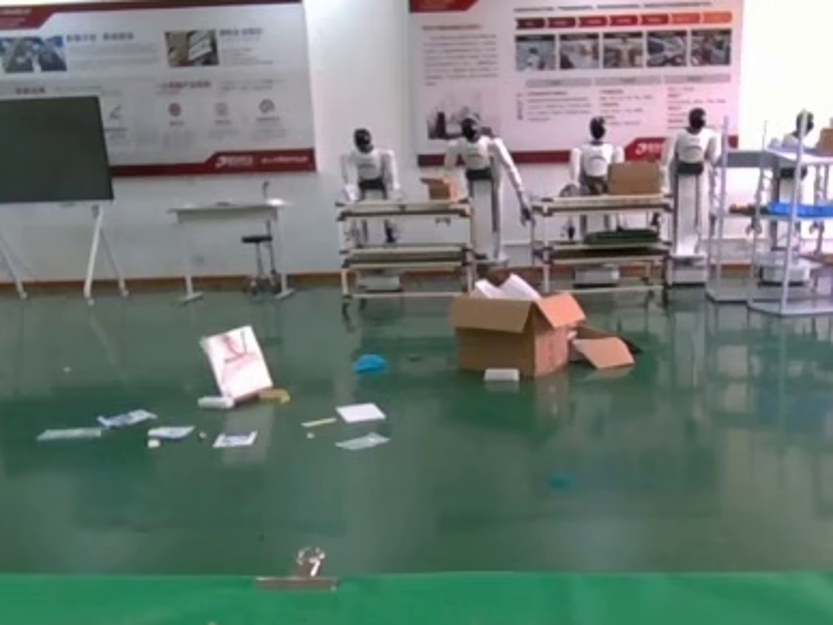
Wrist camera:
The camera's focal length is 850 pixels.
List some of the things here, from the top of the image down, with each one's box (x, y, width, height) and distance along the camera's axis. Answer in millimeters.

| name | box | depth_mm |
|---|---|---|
| white humanoid robot | [661, 107, 60, 155] | 6796 |
| white humanoid robot | [569, 116, 56, 122] | 6901 |
| white humanoid robot | [444, 118, 86, 146] | 6957 |
| white humanoid robot | [341, 129, 60, 118] | 7000 |
| white small desk | [170, 198, 124, 105] | 7060 |
| open brown cardboard box | [449, 294, 135, 82] | 4377 |
| metal binder clip | [255, 546, 82, 45] | 798 |

